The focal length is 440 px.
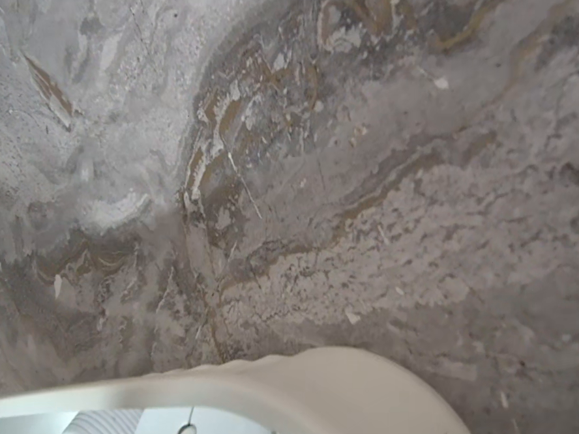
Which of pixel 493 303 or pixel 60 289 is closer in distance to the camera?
pixel 493 303

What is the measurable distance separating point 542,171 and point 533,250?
0.02m

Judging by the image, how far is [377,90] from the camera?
13.3cm

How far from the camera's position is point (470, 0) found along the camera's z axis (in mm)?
118

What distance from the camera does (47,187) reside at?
9.10 inches

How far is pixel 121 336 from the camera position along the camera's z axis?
0.21 metres

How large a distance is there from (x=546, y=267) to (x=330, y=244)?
61 mm

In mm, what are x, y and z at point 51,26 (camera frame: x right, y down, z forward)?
(-119, -88, 218)

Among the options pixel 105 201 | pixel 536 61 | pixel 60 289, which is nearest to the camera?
pixel 536 61

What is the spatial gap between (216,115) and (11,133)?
154 mm

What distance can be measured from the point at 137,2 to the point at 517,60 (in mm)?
147

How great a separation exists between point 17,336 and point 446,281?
258 millimetres

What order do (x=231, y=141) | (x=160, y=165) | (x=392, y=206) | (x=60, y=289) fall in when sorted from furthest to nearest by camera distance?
(x=60, y=289) → (x=160, y=165) → (x=231, y=141) → (x=392, y=206)

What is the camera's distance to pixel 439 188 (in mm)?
125

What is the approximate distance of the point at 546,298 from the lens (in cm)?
11.3

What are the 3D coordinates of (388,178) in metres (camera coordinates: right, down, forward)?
(0.029, -0.011, 0.133)

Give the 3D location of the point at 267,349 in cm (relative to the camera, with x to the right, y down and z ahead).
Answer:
(-0.9, 4.6, 16.1)

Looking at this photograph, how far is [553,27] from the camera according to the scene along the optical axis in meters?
0.11

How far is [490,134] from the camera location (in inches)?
4.63

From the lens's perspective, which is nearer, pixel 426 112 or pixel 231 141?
pixel 426 112

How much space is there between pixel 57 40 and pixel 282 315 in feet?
0.56

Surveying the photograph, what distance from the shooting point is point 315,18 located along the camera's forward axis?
14.1 cm
